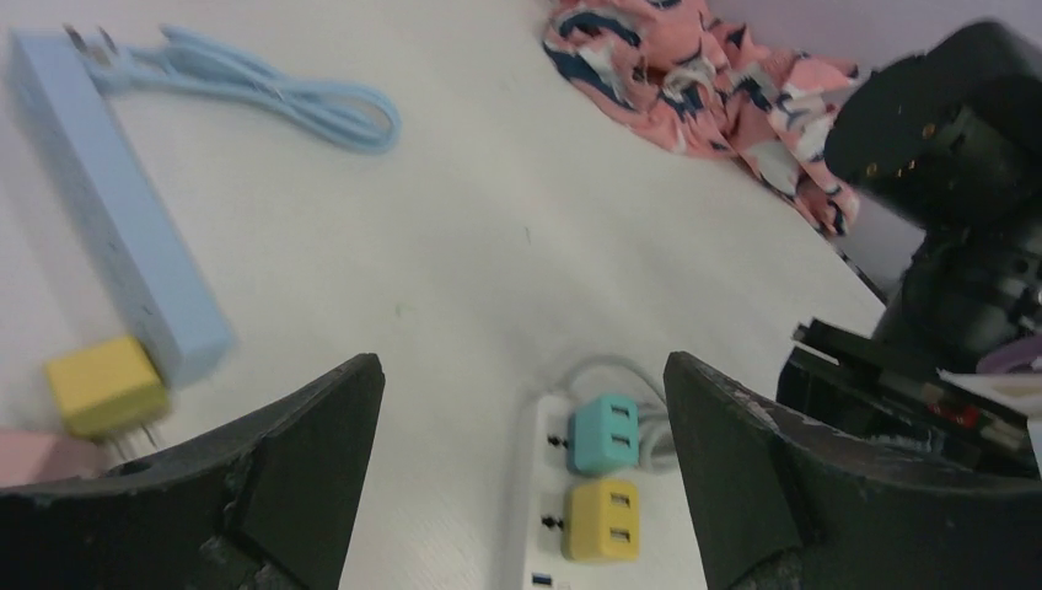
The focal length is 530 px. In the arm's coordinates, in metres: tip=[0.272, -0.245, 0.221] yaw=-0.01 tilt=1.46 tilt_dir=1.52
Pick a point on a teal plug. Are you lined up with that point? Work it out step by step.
Teal plug: pixel (602, 424)
Spot straight below the gripper: (393, 503)
Gap right in the image ≈ 0.102 m
Gap up in the image ≈ 0.038 m
Image right, in the arm's axes = (cos(yaw), sin(yaw)) = (cos(-0.01), sin(-0.01)) = (1.000, -0.010)
Image up, in the arm's axes = (-sin(yaw), cos(yaw)) = (0.010, 1.000)
Move = gap right × image right + gap up × image up = 0.102 × (1.000, -0.010) + 0.038 × (0.010, 1.000) = (0.102, 0.037) m
Target = tip + move = (0.272, -0.245) + (0.102, 0.037) = (0.374, -0.208) m
Length of the move = √(0.102² + 0.037²) = 0.109 m
Lined up (within 0.02 m)? 0.109 ≥ 0.02, so no
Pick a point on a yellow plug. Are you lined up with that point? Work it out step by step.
Yellow plug: pixel (602, 513)
Spot straight below the gripper: (393, 503)
Gap right in the image ≈ 0.099 m
Gap up in the image ≈ -0.011 m
Image right, in the arm's axes = (cos(yaw), sin(yaw)) = (cos(-0.01), sin(-0.01)) = (1.000, -0.010)
Image up, in the arm's axes = (-sin(yaw), cos(yaw)) = (0.010, 1.000)
Move = gap right × image right + gap up × image up = 0.099 × (1.000, -0.010) + (-0.011) × (0.010, 1.000) = (0.099, -0.012) m
Target = tip + move = (0.272, -0.245) + (0.099, -0.012) = (0.371, -0.257) m
Length of the move = √(0.099² + (-0.012)²) = 0.100 m
Lined up (within 0.02 m)? 0.100 ≥ 0.02, so no
